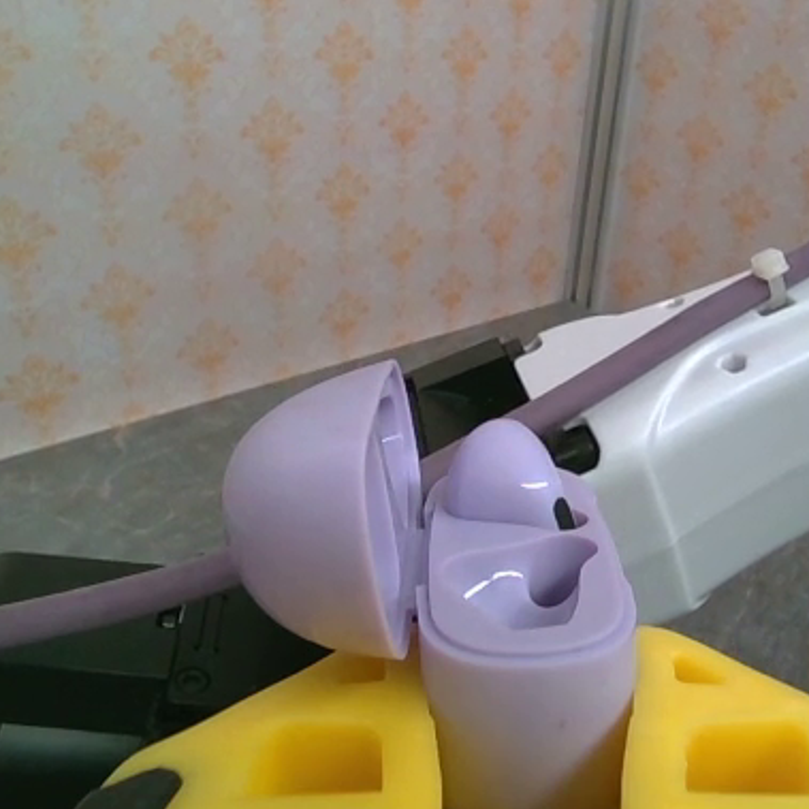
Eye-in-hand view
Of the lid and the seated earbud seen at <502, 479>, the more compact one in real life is the seated earbud.
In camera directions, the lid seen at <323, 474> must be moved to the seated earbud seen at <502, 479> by 1.5 centimetres to the right, 0.3 centimetres down and 2.2 centimetres forward.
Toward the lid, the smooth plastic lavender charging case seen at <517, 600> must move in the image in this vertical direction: up.
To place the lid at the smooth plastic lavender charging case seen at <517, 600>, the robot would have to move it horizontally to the right in the image.
